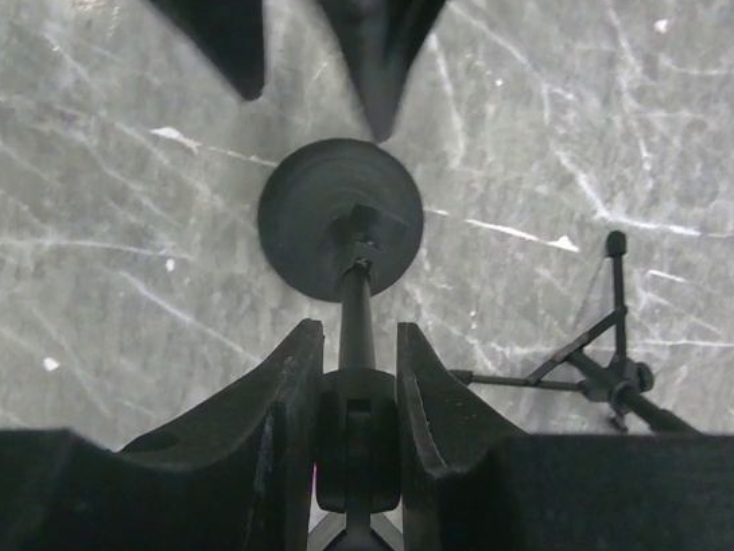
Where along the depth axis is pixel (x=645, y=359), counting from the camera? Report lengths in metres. Roughly 0.503 m from the viewpoint.
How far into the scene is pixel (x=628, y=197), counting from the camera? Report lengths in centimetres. It's 45.9 cm away.
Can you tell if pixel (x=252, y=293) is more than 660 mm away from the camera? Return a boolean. false
